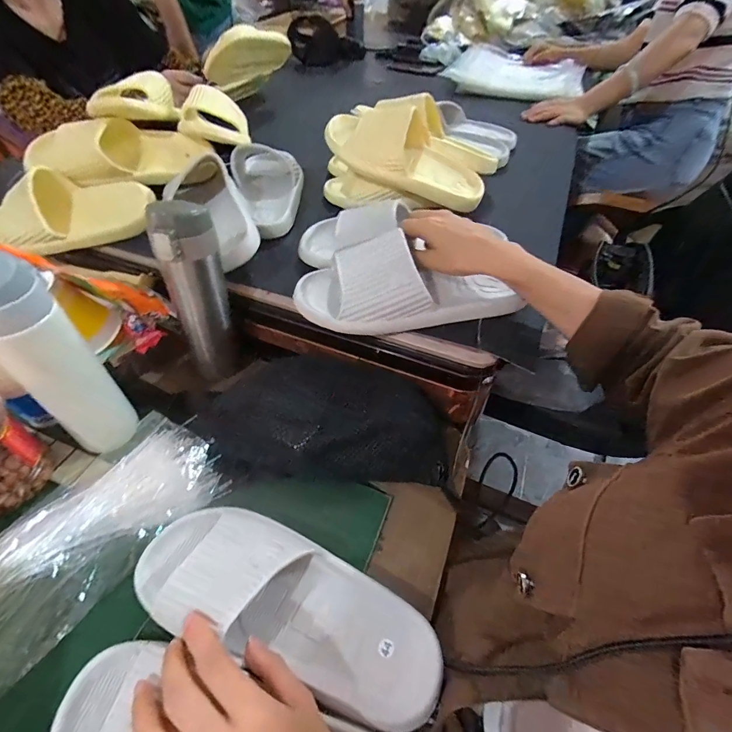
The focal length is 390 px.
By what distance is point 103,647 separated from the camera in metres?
0.324

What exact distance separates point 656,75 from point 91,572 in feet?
4.698

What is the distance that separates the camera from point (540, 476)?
1.185 metres

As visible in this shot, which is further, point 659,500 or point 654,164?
point 654,164

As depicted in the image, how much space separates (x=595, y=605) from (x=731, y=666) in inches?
2.96

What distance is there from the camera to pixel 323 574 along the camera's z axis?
1.144 feet

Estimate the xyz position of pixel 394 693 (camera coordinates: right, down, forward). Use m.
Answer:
(0.022, 0.253, 0.299)

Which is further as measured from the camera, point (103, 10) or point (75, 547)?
point (103, 10)

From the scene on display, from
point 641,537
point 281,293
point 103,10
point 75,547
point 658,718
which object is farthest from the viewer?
point 103,10

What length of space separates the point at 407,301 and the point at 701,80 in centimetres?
119.4

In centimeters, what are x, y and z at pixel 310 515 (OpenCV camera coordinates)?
(-5.9, 15.8, 41.1)

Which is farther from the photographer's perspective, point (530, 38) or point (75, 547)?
point (530, 38)

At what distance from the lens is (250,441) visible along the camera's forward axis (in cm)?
43.8

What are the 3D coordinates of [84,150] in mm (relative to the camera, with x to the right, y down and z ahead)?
(-402, -308, 555)

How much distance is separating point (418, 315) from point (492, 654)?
30.9 centimetres

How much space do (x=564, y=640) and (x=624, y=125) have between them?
4.544 feet

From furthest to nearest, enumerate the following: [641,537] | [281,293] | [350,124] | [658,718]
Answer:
[350,124]
[281,293]
[641,537]
[658,718]

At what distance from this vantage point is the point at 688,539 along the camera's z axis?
0.203 m

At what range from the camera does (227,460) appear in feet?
1.400

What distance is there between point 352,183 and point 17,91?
76.0 cm

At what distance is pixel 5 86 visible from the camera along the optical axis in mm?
807

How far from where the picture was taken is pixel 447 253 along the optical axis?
428 millimetres

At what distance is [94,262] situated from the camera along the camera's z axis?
574 millimetres
